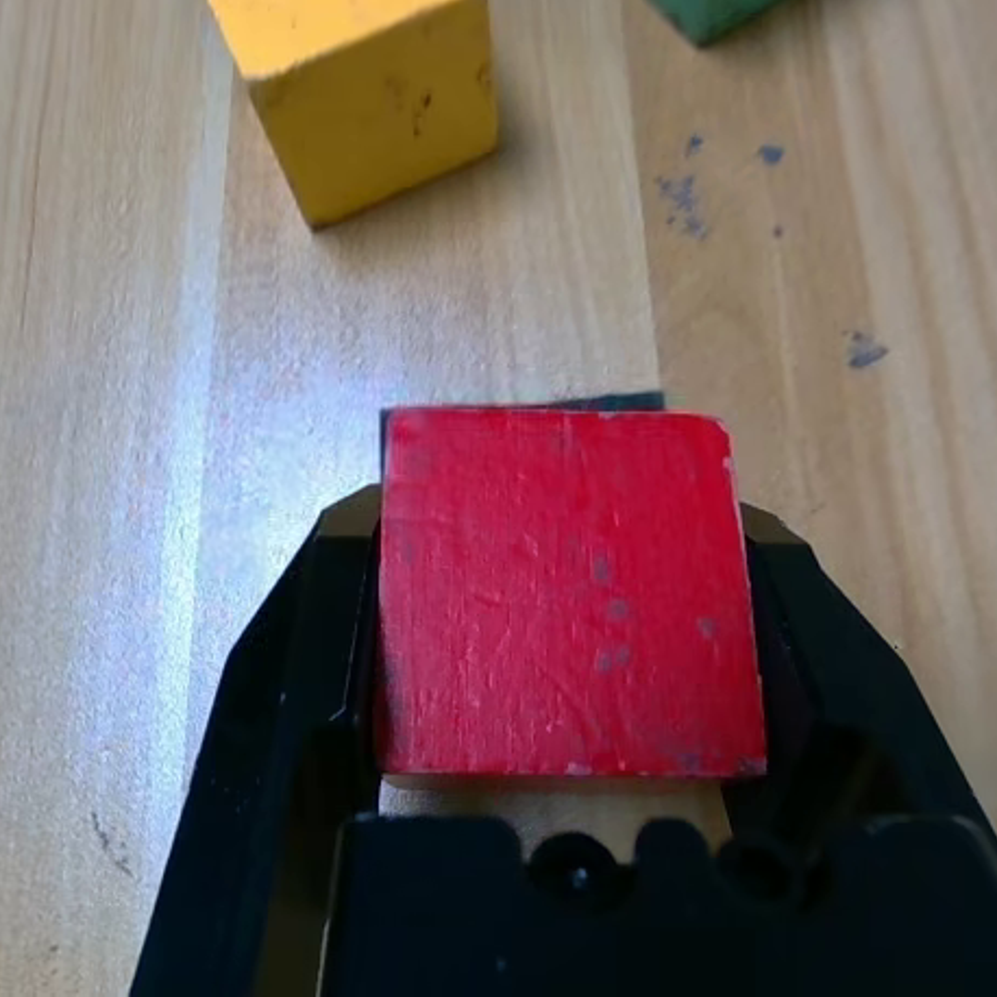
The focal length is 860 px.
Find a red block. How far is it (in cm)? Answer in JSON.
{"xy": [562, 588], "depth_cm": 10.3}
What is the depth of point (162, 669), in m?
0.145
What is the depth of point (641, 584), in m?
0.103
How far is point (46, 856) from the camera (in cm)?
13.6
